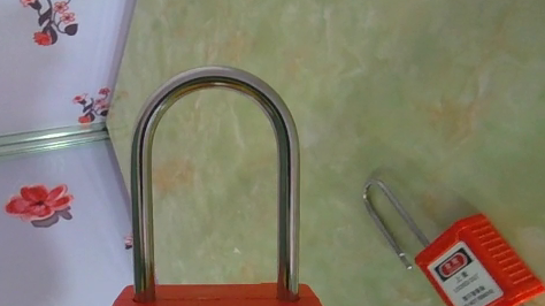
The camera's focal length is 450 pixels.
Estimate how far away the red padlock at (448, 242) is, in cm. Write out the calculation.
Physical span ≈ 4.0 cm
Edge pixels: (420, 267), (480, 215)
Span in pixels = √((480 − 420)² + (267 − 215)²) = 79 px
Depth = focal length × physical span ÷ span in pixels = 450 × 4.0 ÷ 79 = 22.8 cm
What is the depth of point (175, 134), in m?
0.550
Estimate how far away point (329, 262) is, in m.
0.341
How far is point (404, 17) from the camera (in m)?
0.240
